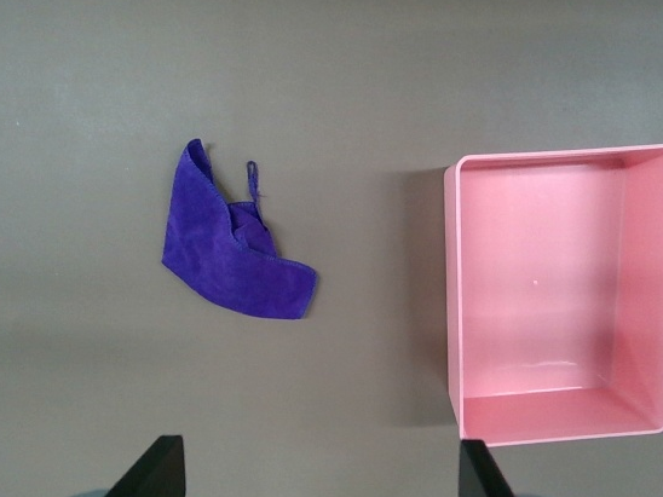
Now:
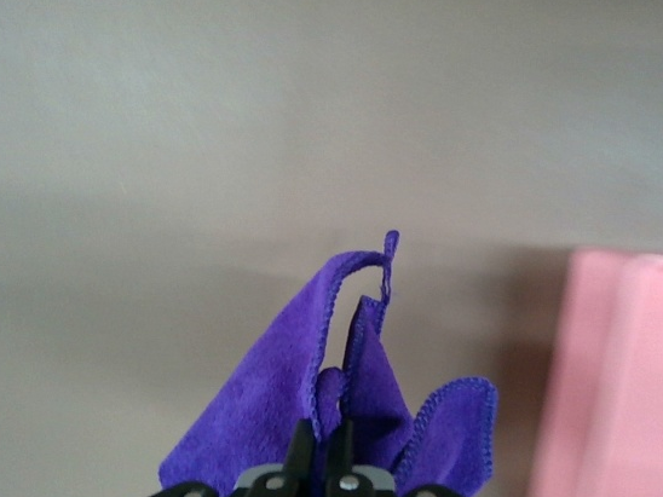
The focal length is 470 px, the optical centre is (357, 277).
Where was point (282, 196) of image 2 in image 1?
[235, 160]
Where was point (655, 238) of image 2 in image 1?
[491, 155]
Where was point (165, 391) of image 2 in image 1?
[171, 312]
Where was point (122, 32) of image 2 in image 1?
[110, 61]
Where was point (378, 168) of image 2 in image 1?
[297, 132]
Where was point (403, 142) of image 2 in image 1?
[311, 112]
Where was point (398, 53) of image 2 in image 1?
[298, 53]
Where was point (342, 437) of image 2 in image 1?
on the gripper
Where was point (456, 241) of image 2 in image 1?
[358, 175]
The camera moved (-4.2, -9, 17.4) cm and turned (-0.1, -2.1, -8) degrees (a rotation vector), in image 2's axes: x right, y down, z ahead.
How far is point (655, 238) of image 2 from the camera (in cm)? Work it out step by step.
In image 1: (491, 155)
Lens distortion: small
Without the rotation = (491, 155) rotated by (0.1, 2.1, 8) degrees = (526, 174)
Disparity in x = 526 − 655 = -129 px
Pixels from centre = 526 − 357 = 169 px
Depth = (focal length × move right − pixels from centre × move ahead) / disparity = (470 × (-4.2) − 169 × 17.4) / (-129) = (-1974 − 2940.6) / (-129) = -4914.6 / (-129) = 38.1 cm
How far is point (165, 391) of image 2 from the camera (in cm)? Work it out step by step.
In image 1: (171, 312)
Lens distortion: small
Without the rotation = (171, 312) rotated by (0.1, 2.1, 8) degrees = (188, 286)
Disparity in y = 286 − 391 = -105 px
Pixels from centre = 286 − 277 = 9 px
Depth = (focal length × move down − pixels from centre × move ahead) / disparity = (470 × (-9) − 9 × 17.4) / (-105) = (-4230 − 156.6) / (-105) = -4386.6 / (-105) = 41.8 cm
